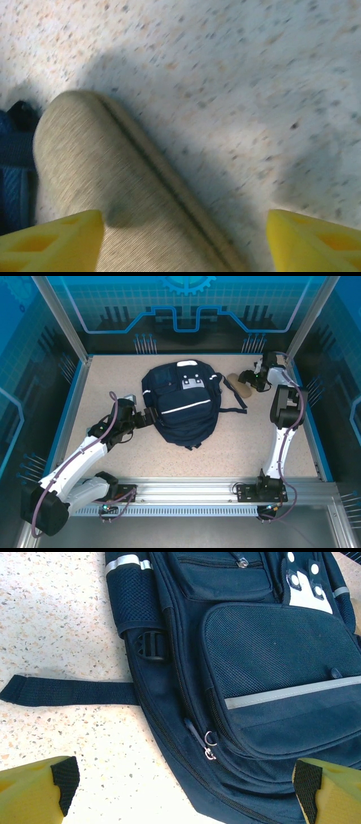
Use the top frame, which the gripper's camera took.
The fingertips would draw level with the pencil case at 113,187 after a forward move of 1.0 cm.
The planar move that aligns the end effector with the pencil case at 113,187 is 3.1 cm left and 0.9 cm up.
